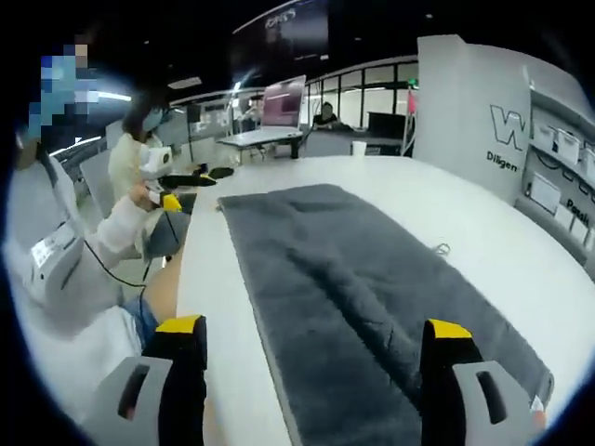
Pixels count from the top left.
Say whether the point at (294, 195) is located less than 1000 mm from the camera that shot this. Return a boolean. Answer: True
Which one's nearer, the point at (354, 347) or the towel seen at (353, 297)? Answer: Checking the point at (354, 347) against the towel seen at (353, 297), the one with less depth is the point at (354, 347).
Find which of the point at (365, 272) and the point at (419, 163) lies farther from the camera. Answer: Ranking the point at (365, 272) and the point at (419, 163) by depth, the farther comes out as the point at (419, 163).
Checking: how far is the towel seen at (353, 297) from the point at (419, 163)? Answer: Measured point to point, the towel seen at (353, 297) and the point at (419, 163) are 1108 mm apart.
Estimate the camera's range to the point at (310, 116). Answer: The point at (310, 116) has a depth from the camera of 6089 mm.
Estimate depth: the point at (411, 262). Answer: The distance from the camera to the point at (411, 262) is 270 mm.
Would you say the point at (274, 324) lies more than 400 mm from where the camera is? Return a boolean. Answer: False
